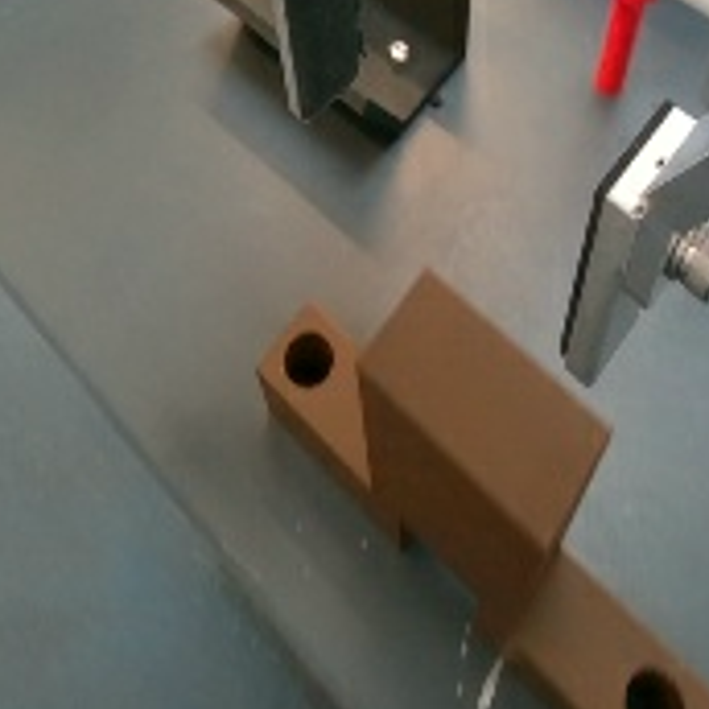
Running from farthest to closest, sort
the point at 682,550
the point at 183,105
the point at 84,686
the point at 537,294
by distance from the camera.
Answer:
the point at 183,105, the point at 537,294, the point at 682,550, the point at 84,686

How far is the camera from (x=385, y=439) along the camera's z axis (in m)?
0.186

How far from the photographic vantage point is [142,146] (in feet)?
1.123

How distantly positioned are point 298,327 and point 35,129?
0.194 m

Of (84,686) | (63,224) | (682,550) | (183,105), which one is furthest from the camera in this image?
(183,105)

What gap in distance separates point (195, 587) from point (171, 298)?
0.112m

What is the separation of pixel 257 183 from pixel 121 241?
68mm

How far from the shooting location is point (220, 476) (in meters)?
0.269

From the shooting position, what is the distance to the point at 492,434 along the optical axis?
0.158 m

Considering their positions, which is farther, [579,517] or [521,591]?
[579,517]

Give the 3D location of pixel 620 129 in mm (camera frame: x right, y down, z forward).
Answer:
(139, -88, 324)

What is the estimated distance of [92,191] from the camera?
1.093 ft

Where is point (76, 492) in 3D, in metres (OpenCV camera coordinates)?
(-0.098, 0.037, 0.237)

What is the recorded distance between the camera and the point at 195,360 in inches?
11.44

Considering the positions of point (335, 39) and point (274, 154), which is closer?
point (335, 39)

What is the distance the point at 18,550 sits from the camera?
0.210 metres

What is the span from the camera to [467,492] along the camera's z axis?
0.529 feet

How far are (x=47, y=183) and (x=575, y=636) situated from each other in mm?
295

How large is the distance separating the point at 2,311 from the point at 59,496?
0.091m

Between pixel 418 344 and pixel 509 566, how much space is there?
5.1 cm

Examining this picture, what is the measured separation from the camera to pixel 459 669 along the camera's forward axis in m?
0.232

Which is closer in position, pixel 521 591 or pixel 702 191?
pixel 702 191

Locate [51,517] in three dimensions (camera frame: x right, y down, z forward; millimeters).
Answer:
(-101, 41, 225)
